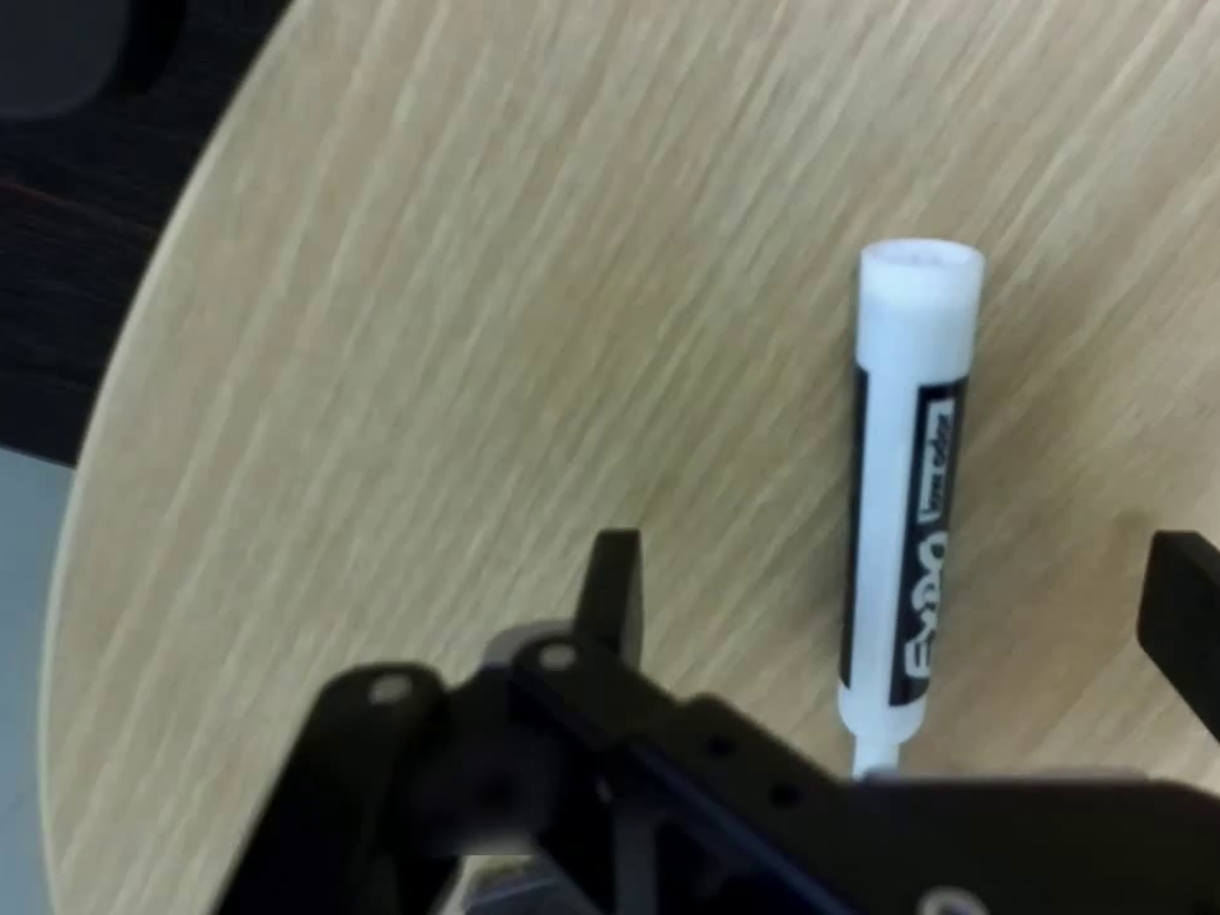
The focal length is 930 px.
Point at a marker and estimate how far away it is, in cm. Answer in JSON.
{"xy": [918, 271], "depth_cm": 13.8}
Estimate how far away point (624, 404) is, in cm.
16.1
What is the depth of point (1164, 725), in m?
0.19
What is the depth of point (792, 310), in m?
0.15
